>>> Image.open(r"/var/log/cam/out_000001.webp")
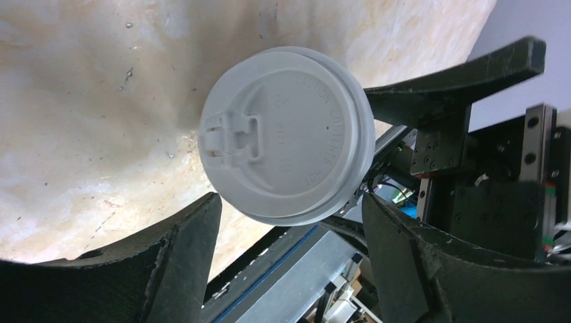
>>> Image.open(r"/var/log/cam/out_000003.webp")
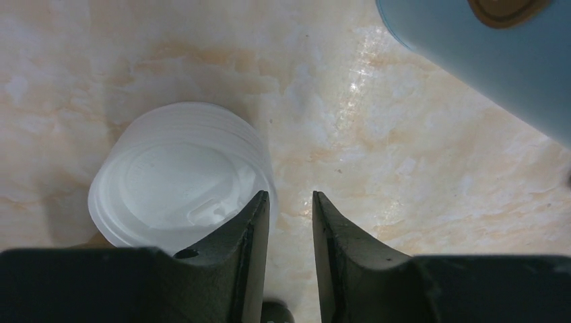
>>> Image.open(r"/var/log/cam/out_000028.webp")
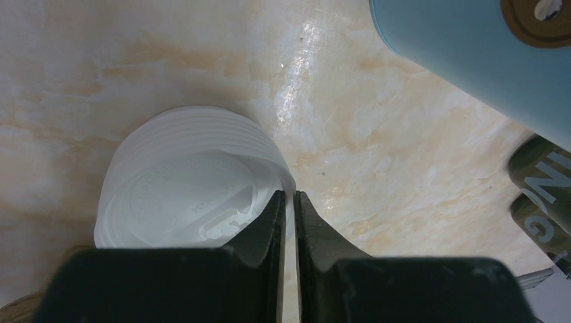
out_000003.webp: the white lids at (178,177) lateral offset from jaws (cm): left by 6
